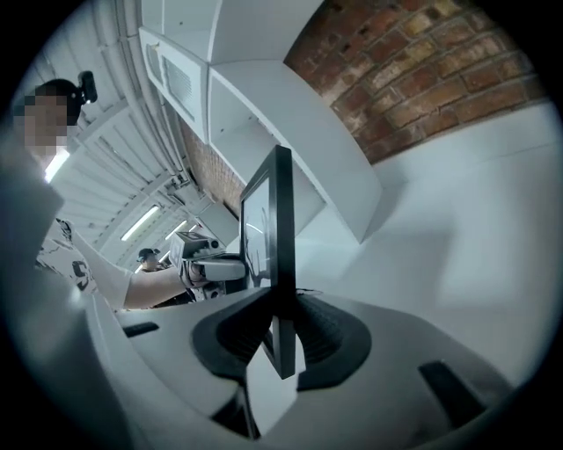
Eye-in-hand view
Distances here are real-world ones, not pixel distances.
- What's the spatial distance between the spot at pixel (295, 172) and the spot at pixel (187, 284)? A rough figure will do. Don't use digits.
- Fifty-one centimetres.
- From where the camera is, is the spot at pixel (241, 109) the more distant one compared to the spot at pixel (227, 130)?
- No.
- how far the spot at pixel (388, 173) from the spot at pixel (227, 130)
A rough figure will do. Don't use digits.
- Fifty-five centimetres.
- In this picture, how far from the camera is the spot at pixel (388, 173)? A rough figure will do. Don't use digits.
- Thirty-one centimetres.
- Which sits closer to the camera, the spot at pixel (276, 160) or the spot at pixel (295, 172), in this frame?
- The spot at pixel (276, 160).
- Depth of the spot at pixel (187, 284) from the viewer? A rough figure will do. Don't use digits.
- Twenty centimetres.
